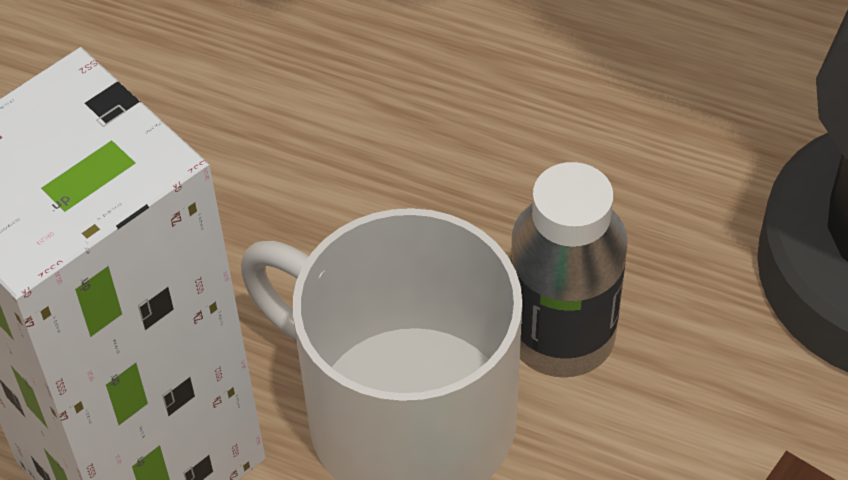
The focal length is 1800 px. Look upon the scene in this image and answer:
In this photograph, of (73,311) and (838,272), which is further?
(838,272)

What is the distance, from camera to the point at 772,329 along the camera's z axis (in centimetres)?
75.2

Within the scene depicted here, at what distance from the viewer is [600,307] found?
2.310ft

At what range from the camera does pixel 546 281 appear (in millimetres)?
688

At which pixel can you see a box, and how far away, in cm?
(114, 292), 57.0 cm

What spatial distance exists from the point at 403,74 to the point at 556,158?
86 millimetres

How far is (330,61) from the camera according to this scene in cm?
84.3

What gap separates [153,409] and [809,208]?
288 mm

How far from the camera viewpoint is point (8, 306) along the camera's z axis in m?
0.551

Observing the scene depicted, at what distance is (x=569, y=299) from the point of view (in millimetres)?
693

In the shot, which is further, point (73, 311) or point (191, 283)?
point (191, 283)

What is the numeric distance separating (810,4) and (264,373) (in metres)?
0.322

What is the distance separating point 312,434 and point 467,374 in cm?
7.0

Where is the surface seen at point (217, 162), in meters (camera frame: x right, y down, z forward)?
(-0.093, -0.035, 0.809)

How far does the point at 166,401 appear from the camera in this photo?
25.05 inches

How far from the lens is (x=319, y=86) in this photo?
0.834m

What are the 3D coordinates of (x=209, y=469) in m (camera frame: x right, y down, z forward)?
(-0.083, 0.088, 0.692)

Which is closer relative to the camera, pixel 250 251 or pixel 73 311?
pixel 73 311

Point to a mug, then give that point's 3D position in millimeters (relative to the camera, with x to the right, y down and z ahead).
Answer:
(401, 337), at (-9, 41, 749)
